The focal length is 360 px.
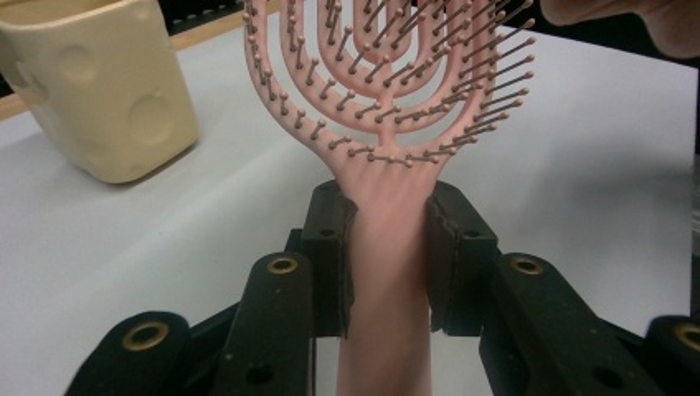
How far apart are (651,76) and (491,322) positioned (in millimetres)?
448

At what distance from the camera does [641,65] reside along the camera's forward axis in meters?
0.40

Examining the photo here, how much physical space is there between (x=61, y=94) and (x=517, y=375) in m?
0.25

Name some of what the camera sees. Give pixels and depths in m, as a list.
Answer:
- handle (388, 273): 0.092 m
- cup (99, 91): 0.204 m

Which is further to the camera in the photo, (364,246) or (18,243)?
(18,243)

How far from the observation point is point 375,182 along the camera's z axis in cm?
9.0

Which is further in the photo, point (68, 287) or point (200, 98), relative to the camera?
point (200, 98)

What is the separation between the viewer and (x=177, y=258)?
211 millimetres

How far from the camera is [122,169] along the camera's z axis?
0.24 m

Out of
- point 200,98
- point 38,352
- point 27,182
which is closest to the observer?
point 38,352

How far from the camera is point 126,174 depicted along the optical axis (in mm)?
242

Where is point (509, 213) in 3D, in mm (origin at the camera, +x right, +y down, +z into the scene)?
(105, 10, 237)

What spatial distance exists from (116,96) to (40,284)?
115 millimetres

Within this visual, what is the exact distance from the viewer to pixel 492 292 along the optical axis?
7.3 centimetres

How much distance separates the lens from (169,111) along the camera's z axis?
0.813 ft

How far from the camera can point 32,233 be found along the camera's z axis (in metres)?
0.22

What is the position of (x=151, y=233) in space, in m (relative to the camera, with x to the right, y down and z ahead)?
(-0.125, 0.022, 0.223)

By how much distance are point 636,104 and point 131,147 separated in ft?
1.42
